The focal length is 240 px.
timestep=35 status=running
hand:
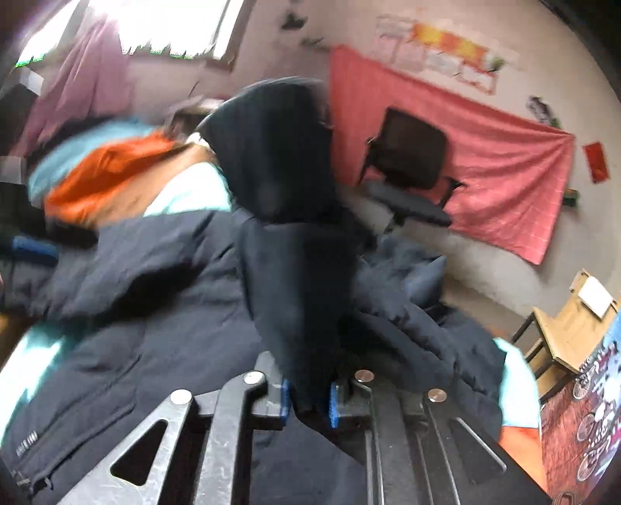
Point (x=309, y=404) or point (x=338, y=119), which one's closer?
point (x=309, y=404)
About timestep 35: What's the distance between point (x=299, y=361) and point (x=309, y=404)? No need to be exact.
about 2 cm
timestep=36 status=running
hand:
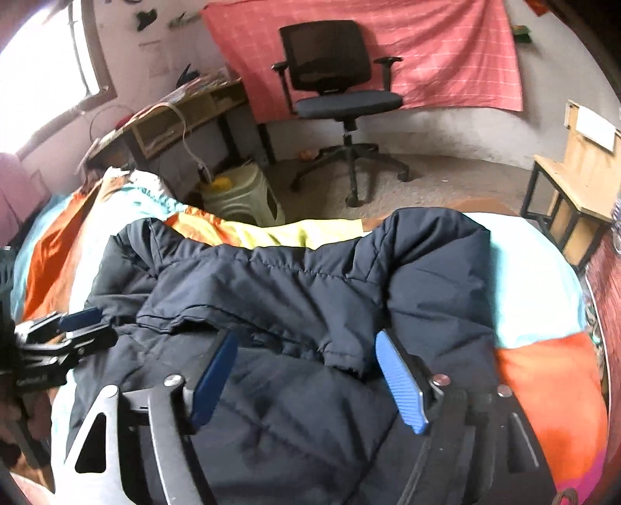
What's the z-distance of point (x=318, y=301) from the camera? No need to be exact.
about 20 cm
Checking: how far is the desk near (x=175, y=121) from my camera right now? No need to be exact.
about 70 cm
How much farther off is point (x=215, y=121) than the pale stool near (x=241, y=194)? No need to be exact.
about 63 cm
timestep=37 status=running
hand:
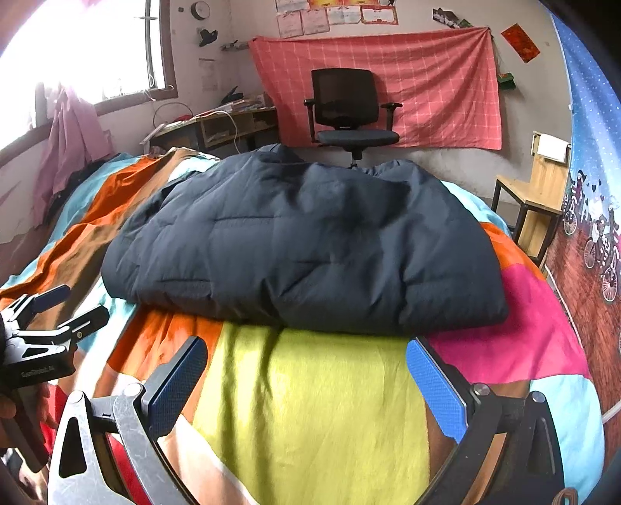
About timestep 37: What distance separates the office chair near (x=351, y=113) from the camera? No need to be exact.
about 137 cm
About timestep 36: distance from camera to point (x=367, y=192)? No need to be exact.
about 116 cm
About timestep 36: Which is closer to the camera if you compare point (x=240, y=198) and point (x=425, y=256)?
point (x=425, y=256)
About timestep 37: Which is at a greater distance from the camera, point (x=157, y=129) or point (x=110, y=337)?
point (x=157, y=129)
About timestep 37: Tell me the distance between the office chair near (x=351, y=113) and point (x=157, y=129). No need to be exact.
about 123 cm
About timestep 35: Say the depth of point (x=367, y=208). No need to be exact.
about 166 cm
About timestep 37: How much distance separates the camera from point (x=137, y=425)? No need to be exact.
about 5 cm
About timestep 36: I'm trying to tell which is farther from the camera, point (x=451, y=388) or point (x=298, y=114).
point (x=298, y=114)
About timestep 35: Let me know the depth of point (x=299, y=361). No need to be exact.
about 7 cm
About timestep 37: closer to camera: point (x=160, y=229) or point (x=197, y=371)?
point (x=197, y=371)
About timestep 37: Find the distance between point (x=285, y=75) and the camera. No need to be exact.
about 136 cm
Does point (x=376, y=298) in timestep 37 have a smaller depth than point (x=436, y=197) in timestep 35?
yep
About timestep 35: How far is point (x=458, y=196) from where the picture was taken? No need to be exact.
about 131 cm
